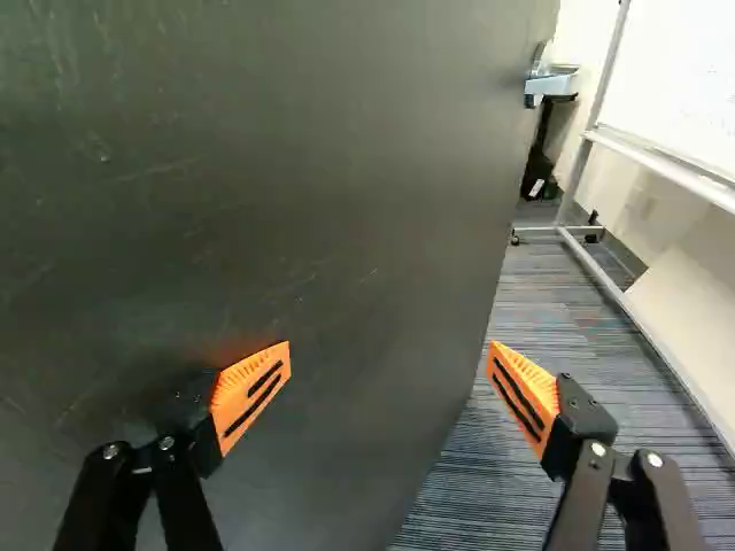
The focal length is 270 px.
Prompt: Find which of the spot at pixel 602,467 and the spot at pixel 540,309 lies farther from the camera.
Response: The spot at pixel 540,309.

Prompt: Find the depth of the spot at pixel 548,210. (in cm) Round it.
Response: 222 cm.

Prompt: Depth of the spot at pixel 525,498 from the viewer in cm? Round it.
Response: 81 cm.

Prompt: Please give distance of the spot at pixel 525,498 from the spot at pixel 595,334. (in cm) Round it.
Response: 82 cm.

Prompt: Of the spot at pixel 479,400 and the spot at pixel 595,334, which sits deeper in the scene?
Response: The spot at pixel 595,334.

